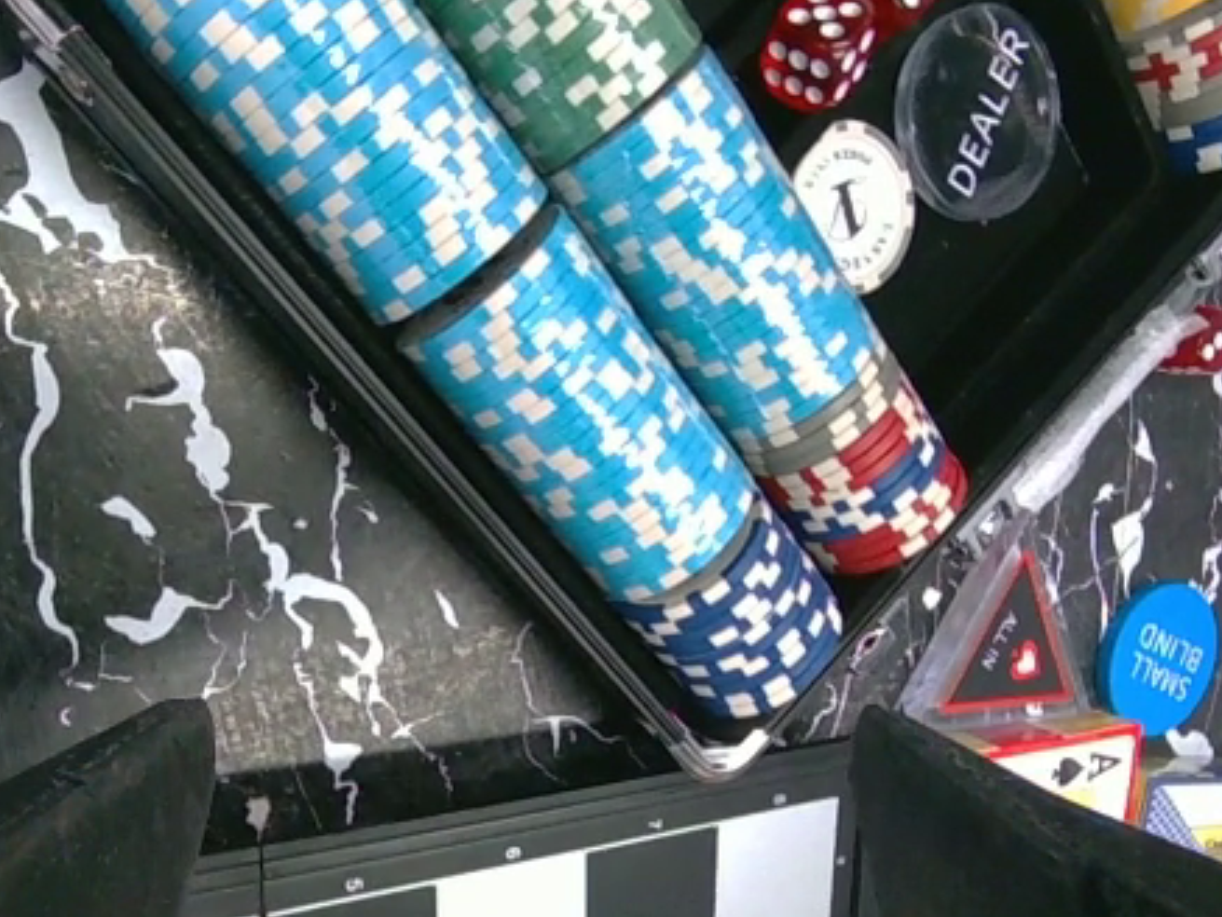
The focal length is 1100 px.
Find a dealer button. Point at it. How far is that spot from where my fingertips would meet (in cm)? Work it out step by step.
Where the fingertips would meet: pixel (530, 733), depth: about 14.9 cm
Dealer button: pixel (977, 110), depth: about 26.5 cm
Forward = object depth - fingertip depth = 26.5 - 14.9 = 11.6 cm
Right of the fingertips: about 10.8 cm
Down from the fingertips: about -13.7 cm
Total distance = sqrt(forward^2 + right^2 + down^2) = sqrt(11.6^2 + 10.8^2 + (-13.7)^2) = 20.9 cm
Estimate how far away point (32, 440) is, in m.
0.203
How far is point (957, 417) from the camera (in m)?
0.262
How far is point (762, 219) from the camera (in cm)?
20.4
